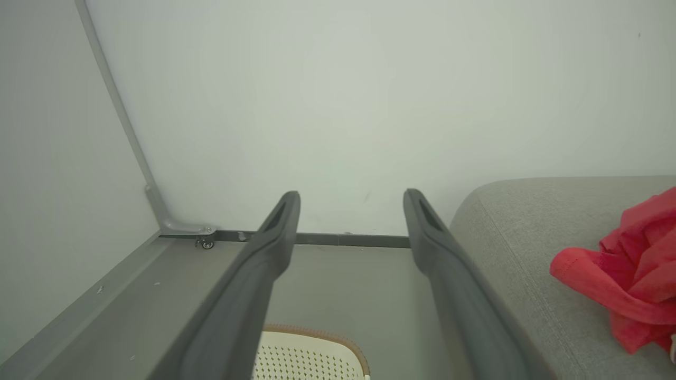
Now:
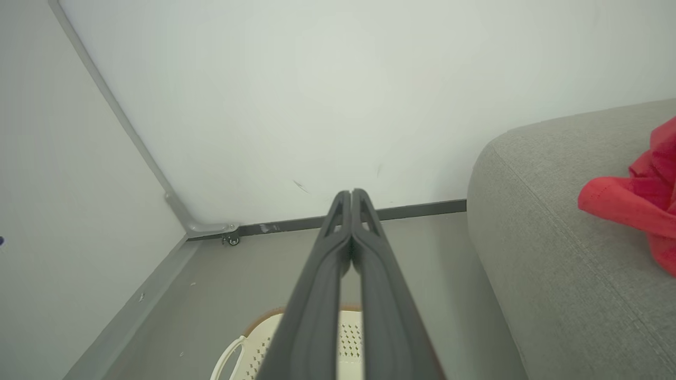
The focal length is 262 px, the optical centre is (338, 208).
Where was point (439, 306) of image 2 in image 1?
[406, 342]
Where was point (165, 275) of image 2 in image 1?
[128, 270]
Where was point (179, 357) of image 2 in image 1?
[129, 361]
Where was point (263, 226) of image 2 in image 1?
[241, 233]
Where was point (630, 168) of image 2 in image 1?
[601, 242]
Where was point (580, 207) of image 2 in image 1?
[551, 272]
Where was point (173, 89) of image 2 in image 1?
[175, 85]
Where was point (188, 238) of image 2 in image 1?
[160, 235]
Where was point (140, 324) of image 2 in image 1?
[92, 319]
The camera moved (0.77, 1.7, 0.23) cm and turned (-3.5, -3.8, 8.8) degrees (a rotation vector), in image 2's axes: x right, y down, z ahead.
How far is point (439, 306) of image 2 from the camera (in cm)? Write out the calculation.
Same point in image 1: (406, 342)
Lens distortion: small
Corrected for the turn = (406, 342) rotated by (3.5, 3.8, -8.8) degrees = (441, 312)
Parallax in y = 312 - 306 = 6 px, too small to triangulate
Depth by eye ≈ 65.5 cm
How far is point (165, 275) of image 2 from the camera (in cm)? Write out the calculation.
Same point in image 1: (128, 270)
Lens distortion: small
Corrected for the turn = (128, 270) rotated by (3.5, 3.8, -8.8) degrees = (168, 279)
Parallax in y = 279 - 275 = 4 px, too small to triangulate
Depth by eye ≈ 97.2 cm
